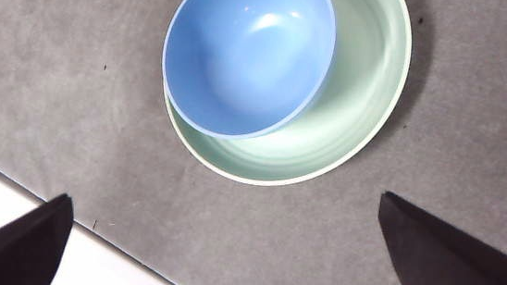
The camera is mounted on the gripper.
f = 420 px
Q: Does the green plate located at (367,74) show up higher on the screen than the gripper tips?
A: Yes.
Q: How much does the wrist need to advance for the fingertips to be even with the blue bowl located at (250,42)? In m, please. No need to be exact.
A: Still 0.25 m.
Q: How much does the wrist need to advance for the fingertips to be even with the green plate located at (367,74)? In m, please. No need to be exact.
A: Still 0.19 m.
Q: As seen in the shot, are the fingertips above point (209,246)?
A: Yes.
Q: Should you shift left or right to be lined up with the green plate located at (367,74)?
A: For the green plate located at (367,74), it's right.
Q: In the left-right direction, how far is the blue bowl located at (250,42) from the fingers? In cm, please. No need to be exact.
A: 2 cm right, approximately.
